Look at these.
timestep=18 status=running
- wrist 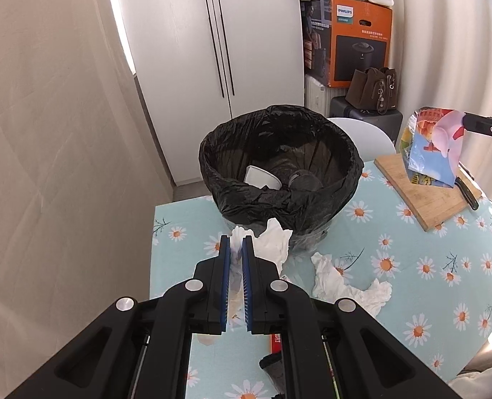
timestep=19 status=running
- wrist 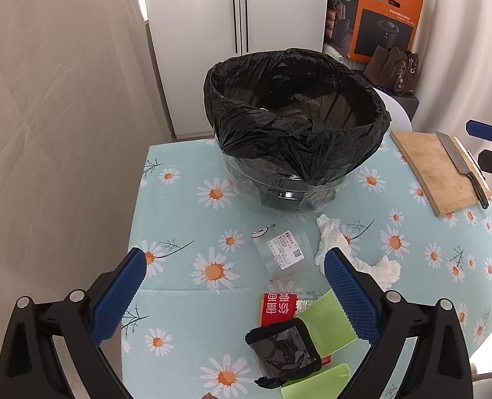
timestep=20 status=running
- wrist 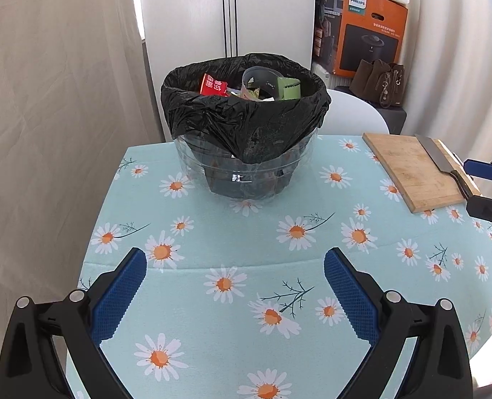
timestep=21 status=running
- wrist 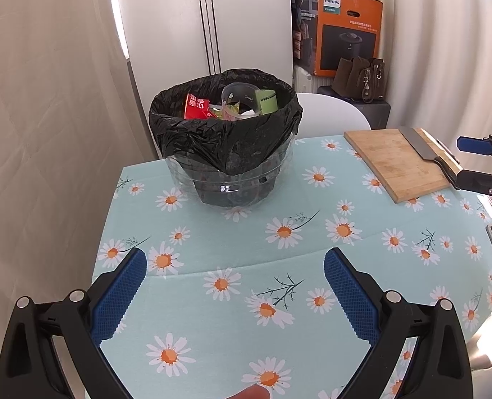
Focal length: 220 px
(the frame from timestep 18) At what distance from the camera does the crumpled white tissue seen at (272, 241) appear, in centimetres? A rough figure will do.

~14 centimetres

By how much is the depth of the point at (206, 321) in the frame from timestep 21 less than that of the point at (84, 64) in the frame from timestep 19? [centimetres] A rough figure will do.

13 centimetres

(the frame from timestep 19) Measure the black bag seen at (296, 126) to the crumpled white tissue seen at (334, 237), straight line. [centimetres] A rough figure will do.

~19 centimetres

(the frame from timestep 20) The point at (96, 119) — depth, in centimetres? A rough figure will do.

~60 centimetres

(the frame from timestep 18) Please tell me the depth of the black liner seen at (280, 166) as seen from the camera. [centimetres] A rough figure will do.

~49 centimetres

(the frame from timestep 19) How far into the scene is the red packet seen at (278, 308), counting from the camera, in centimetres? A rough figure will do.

~27 centimetres

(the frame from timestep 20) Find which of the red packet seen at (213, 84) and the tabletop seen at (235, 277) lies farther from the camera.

the red packet

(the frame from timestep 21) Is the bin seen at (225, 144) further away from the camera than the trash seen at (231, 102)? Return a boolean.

false

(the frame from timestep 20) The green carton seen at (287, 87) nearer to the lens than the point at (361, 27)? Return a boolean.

true

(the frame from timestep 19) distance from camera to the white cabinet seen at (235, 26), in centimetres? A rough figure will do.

~93 centimetres

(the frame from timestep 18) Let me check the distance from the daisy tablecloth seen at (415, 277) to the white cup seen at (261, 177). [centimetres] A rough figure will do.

~38 centimetres

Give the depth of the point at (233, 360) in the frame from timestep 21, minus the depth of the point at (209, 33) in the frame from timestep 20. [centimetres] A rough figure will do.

-74 centimetres

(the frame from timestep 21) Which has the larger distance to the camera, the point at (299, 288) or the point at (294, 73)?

the point at (294, 73)

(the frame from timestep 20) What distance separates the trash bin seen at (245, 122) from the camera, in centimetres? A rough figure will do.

~22 centimetres

